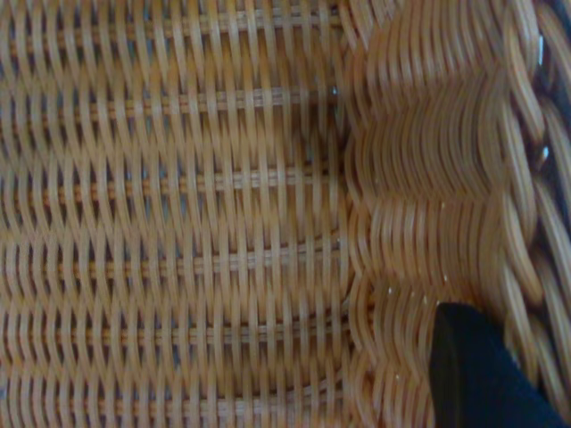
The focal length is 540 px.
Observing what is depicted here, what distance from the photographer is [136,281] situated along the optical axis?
19.9cm

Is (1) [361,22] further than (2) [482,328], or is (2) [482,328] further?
(1) [361,22]

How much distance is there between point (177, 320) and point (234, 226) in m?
0.041

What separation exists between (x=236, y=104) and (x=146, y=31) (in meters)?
0.040

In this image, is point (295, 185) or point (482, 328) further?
point (295, 185)

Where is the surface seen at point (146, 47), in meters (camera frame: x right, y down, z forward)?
(-0.050, -0.060, 0.192)

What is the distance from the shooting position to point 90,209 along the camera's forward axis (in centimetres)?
19.7

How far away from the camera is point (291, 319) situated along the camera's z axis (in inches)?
7.69

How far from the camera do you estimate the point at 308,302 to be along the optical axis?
0.634 feet

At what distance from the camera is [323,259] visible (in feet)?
0.630

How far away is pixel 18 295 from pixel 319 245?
112mm

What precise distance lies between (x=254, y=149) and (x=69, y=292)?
87mm

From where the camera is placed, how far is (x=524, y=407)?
0.080 meters

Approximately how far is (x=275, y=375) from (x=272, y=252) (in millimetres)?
45

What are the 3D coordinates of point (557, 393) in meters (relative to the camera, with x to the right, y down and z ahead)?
(0.042, 0.028, 0.088)

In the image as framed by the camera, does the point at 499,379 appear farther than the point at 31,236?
No

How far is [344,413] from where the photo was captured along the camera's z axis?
0.193m

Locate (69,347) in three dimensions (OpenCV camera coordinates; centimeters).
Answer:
(-8.2, 4.7, 20.4)

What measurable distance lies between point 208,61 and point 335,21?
1.78 inches

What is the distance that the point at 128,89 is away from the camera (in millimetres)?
194

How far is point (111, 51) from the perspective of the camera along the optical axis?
7.57 inches
